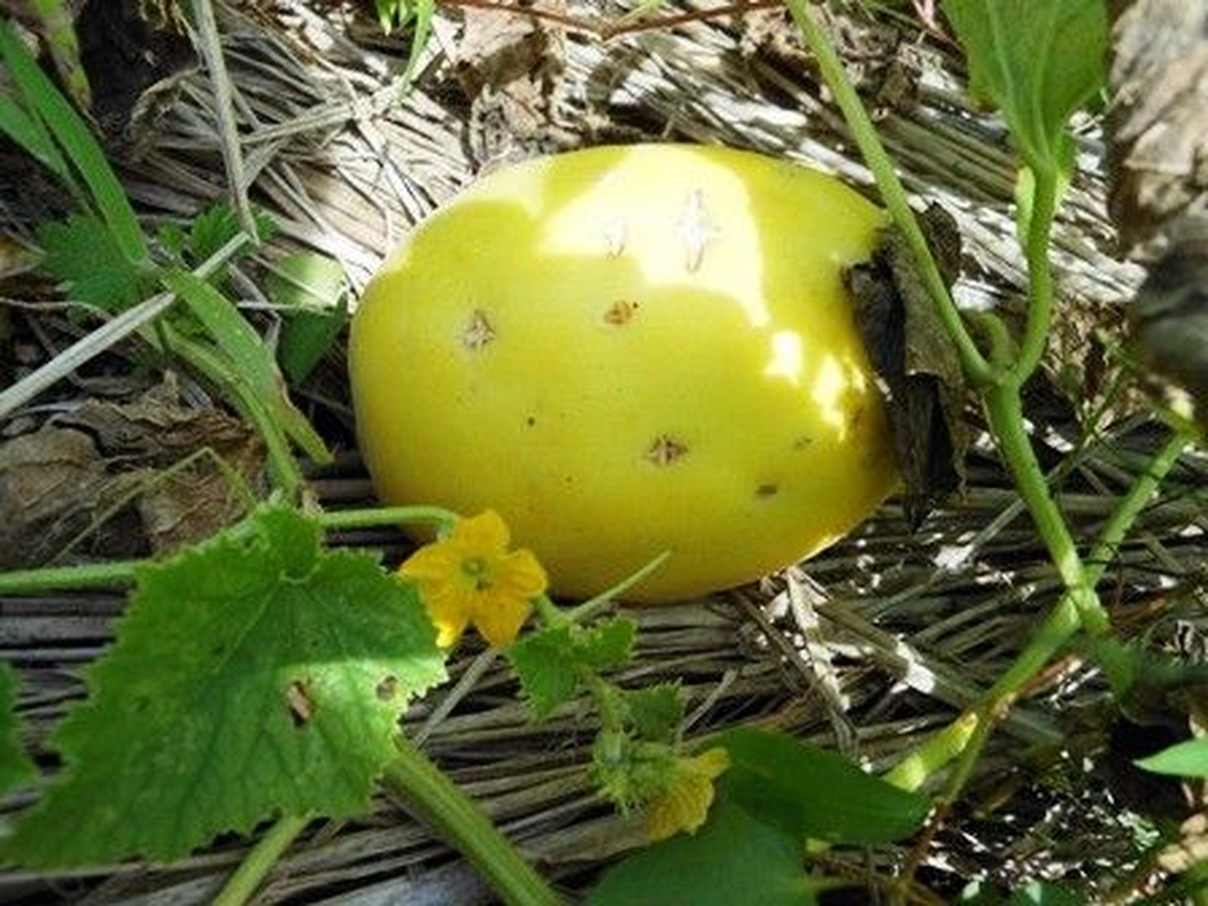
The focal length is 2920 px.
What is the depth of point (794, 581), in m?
0.84
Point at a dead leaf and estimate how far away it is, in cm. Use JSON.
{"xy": [915, 362], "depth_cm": 78.0}
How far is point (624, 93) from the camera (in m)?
0.95
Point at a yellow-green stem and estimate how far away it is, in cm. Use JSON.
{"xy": [1042, 502], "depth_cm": 79.4}
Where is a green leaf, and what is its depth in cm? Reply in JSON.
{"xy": [815, 791], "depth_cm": 72.3}
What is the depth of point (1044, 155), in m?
0.79
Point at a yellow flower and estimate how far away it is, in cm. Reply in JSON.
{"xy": [475, 581], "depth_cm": 71.6}
